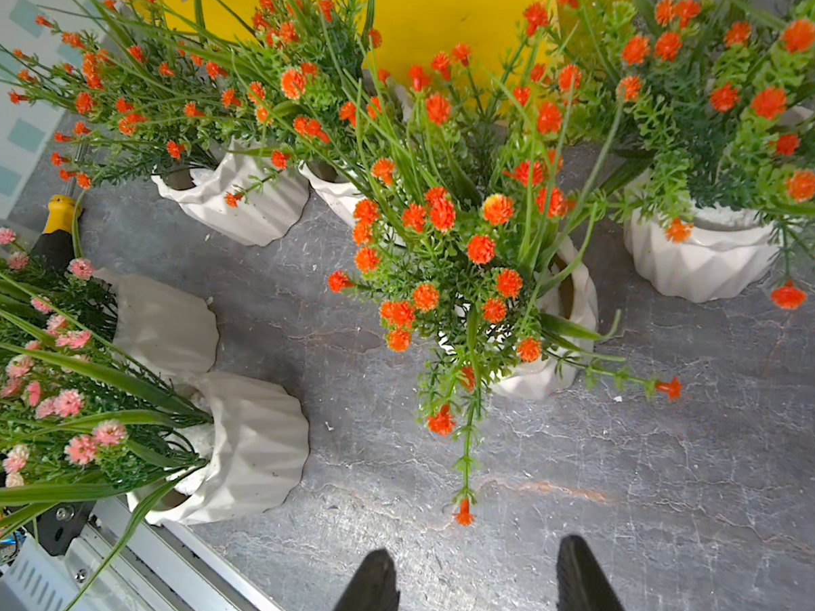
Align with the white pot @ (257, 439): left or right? left
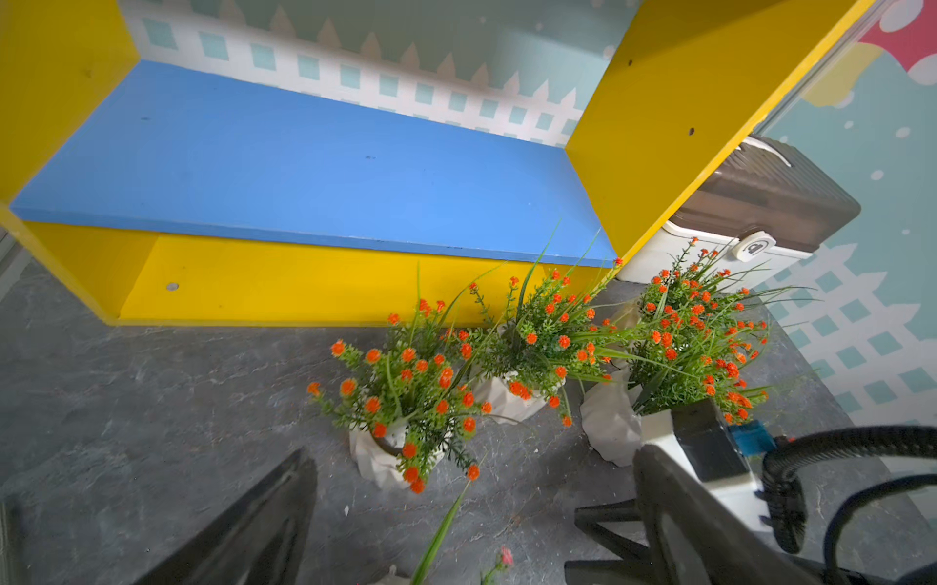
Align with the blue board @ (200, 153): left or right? left
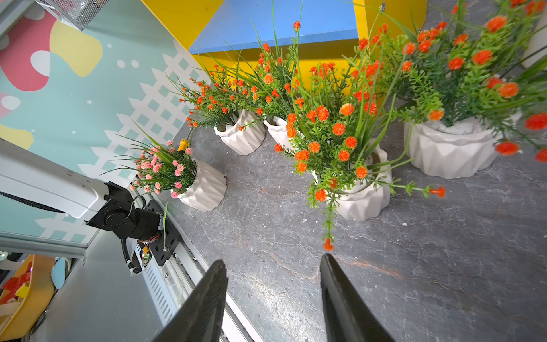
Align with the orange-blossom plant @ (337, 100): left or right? right
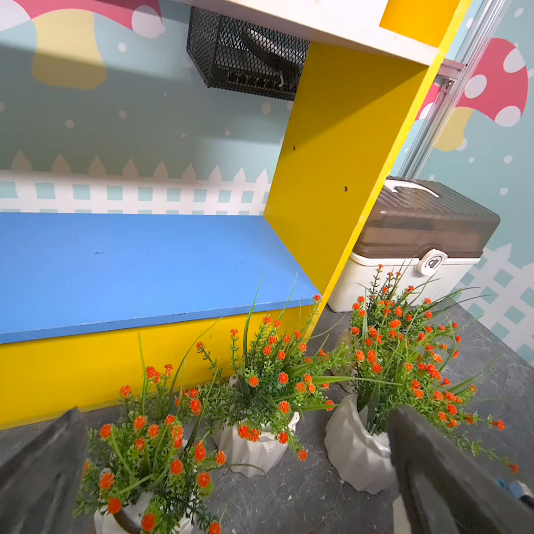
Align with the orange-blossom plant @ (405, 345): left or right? right
